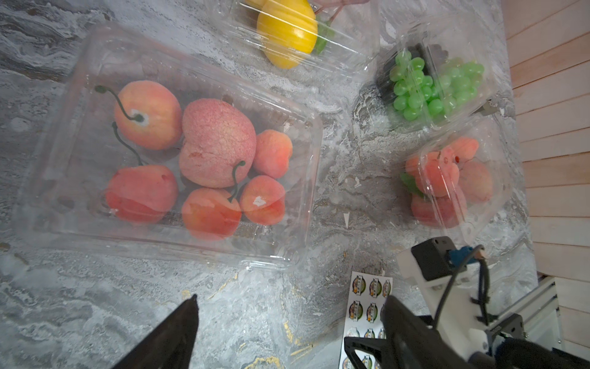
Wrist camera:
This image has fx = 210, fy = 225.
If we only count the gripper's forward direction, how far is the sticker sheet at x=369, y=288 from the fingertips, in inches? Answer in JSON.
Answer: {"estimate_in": 4.9}
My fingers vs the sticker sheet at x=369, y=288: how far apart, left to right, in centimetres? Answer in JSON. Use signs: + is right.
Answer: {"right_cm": 10.6}
